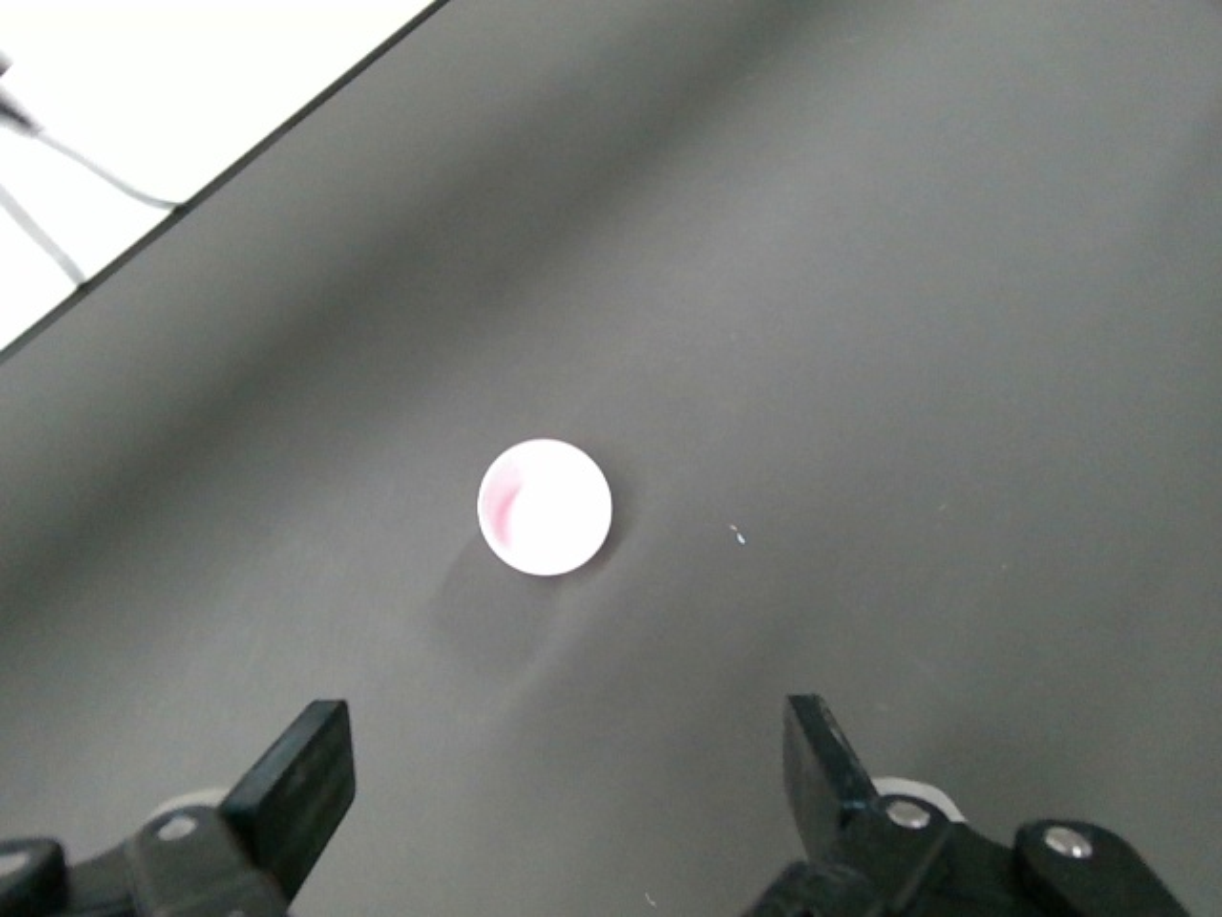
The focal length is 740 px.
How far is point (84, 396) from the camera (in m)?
0.465
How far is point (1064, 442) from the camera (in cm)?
59.1
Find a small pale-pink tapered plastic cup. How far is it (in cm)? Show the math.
Pixel: (545, 507)
Edges: (476, 508), (611, 508)
Size in the image = 611 - 476 = 135 px
True size: about 7.8 cm
Distance = focal length * true size / size in the image = 740 * 7.8 / 135 = 42.8 cm
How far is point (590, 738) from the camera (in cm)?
48.1
